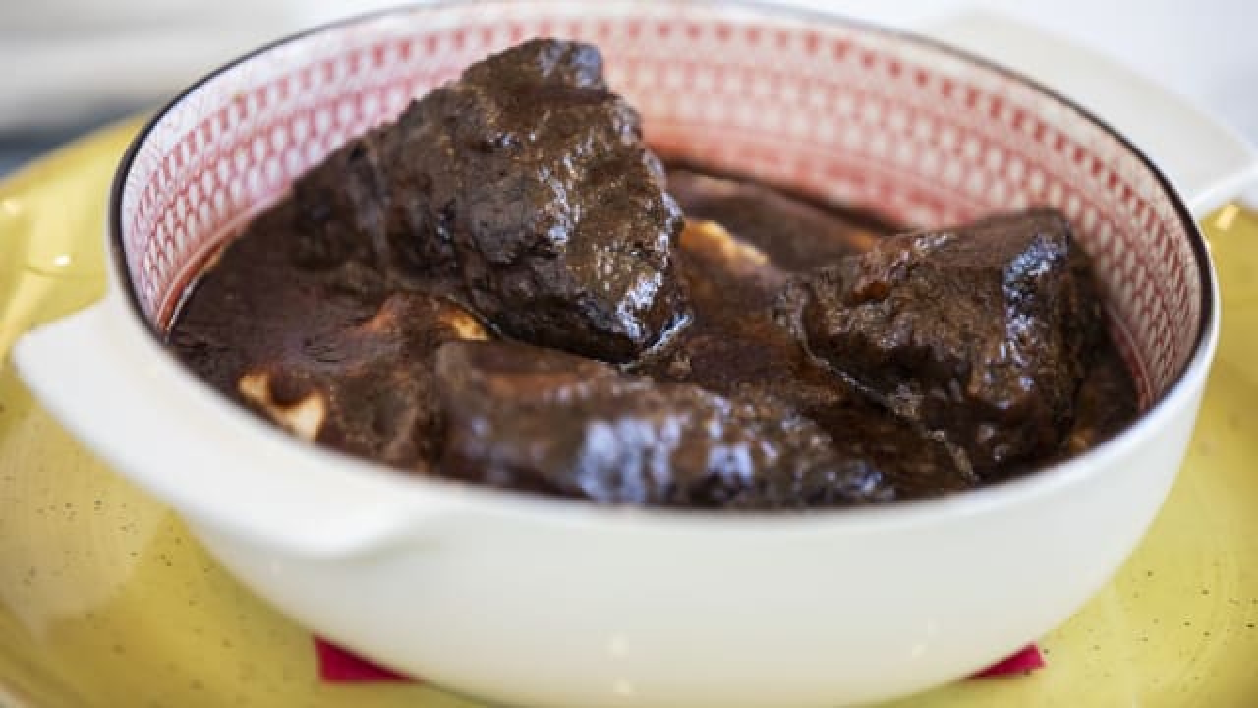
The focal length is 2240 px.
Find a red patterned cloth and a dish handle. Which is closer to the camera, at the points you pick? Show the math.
Red patterned cloth: pixel (374, 673), depth ≈ 34.7 cm
Dish handle: pixel (209, 445), depth ≈ 31.4 cm
Depths: 31.4 < 34.7
Closer to the camera: dish handle
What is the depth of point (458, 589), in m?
0.309
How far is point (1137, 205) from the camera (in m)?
0.419
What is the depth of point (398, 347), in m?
0.380
